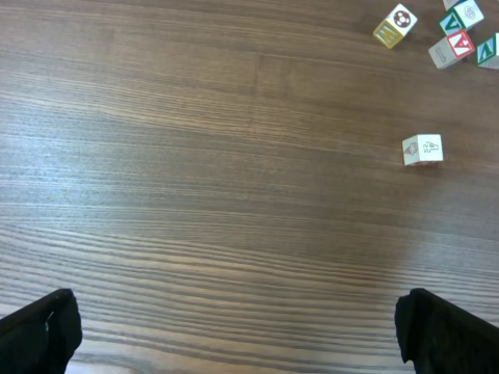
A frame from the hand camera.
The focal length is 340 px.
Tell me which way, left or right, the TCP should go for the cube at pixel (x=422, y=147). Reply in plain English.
Hmm, right.

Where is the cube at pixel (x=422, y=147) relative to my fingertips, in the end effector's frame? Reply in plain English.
Move 0.199 meters right, 0.052 meters down and 0.286 meters forward.

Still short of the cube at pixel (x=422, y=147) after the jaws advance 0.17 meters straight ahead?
yes

